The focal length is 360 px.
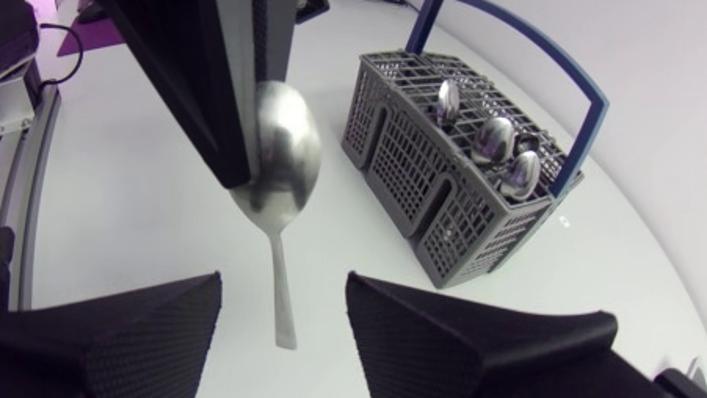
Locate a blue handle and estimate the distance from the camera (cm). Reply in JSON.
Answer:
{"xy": [533, 33], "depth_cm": 24.1}

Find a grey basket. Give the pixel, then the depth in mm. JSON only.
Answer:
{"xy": [430, 182], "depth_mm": 306}

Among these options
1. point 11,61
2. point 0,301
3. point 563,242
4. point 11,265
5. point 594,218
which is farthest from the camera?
point 594,218

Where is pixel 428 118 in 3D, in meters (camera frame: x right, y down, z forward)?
(0.063, -0.065, 0.286)

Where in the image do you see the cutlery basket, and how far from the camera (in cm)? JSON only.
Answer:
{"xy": [467, 160], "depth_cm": 25.8}

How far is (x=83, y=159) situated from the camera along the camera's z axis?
316 millimetres

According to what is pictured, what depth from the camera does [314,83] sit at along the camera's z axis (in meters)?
0.517

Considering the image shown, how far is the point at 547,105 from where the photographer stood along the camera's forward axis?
0.691 metres

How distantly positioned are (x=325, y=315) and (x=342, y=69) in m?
0.426

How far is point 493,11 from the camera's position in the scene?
0.265 metres

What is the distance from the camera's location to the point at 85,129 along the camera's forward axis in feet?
1.135

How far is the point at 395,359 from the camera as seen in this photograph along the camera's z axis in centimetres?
7.2

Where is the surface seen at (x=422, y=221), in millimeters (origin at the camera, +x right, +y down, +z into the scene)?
(64, 21, 327)

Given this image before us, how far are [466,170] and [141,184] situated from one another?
30.5 centimetres

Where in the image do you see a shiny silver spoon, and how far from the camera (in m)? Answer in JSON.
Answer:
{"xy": [276, 160], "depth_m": 0.100}

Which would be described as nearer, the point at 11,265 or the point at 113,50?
the point at 11,265

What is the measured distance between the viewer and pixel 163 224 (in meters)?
0.294

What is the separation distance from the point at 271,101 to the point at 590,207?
22.43 inches

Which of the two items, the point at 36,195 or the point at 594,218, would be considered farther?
the point at 594,218

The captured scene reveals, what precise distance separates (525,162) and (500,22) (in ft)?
2.226

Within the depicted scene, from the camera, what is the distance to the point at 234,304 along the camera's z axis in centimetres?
26.4
